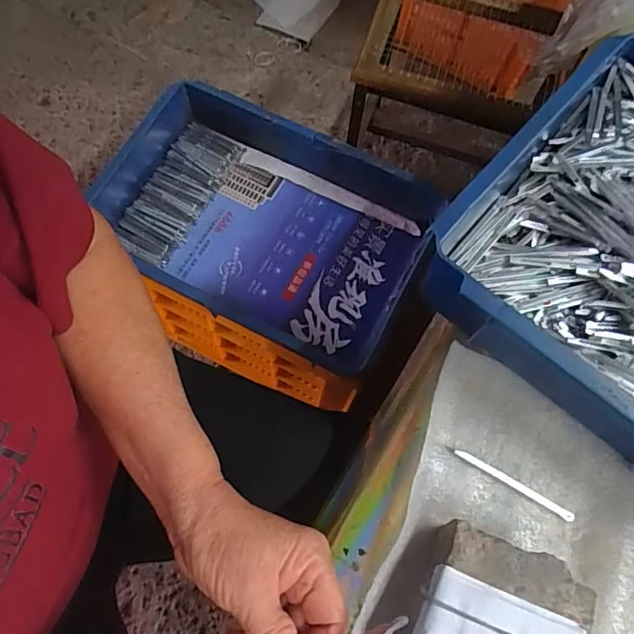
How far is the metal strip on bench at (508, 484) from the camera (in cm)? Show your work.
Endpoints: (453, 449), (573, 520)
Real span: about 9.8 cm
Span in pixels = sqrt((573 - 453)^2 + (520 - 449)^2) = 139 px
Focal length: about 520 px
Distance from the camera = focal length * real span / span in pixels = 520 * 9.8 / 139 = 36.7 cm
